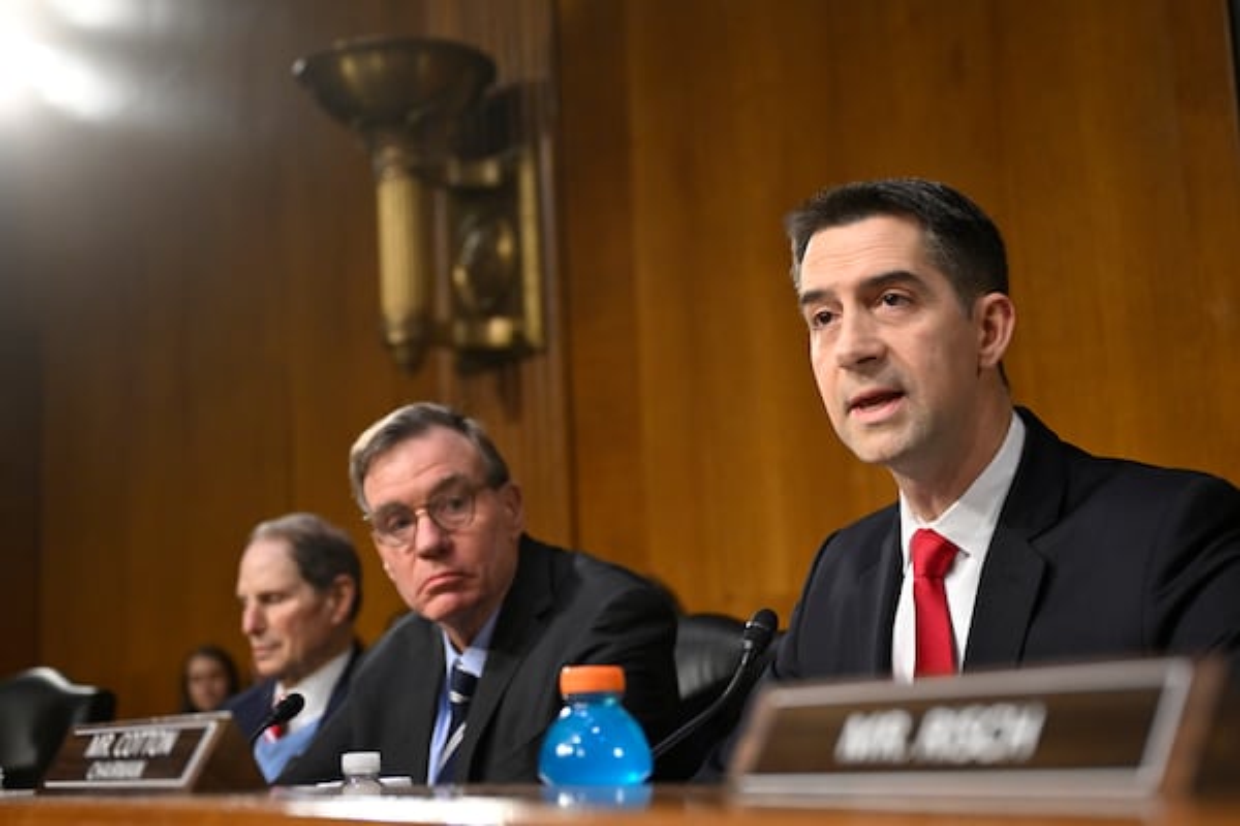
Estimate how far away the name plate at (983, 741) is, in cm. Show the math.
Edge pixels: (741, 735), (1239, 732)
True span across the line of sight ~ 30.4 cm
Span in the image = sqrt((1239 - 741)**2 + (735 - 732)**2) = 498 px
Focal length ~ 1690 px
Depth = focal length * true span / span in the image = 1690 * 30.4 / 498 = 103.2 cm
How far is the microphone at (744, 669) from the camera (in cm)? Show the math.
Edge pixels: (771, 609), (661, 759)
True span across the line of sight ~ 24.3 cm
Span in the image = sqrt((771 - 661)**2 + (759 - 609)**2) = 186 px
Depth = focal length * true span / span in the image = 1690 * 24.3 / 186 = 220.8 cm
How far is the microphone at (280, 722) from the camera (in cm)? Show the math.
Edge pixels: (299, 693), (254, 747)
True span across the line of sight ~ 10.3 cm
Span in the image = sqrt((299 - 254)**2 + (747 - 693)**2) = 70 px
Depth = focal length * true span / span in the image = 1690 * 10.3 / 70 = 248.7 cm
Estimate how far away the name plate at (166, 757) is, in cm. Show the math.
Edge pixels: (42, 781), (264, 781)
True span across the line of sight ~ 24.8 cm
Span in the image = 264 - 42 = 222 px
Depth = focal length * true span / span in the image = 1690 * 24.8 / 222 = 188.8 cm
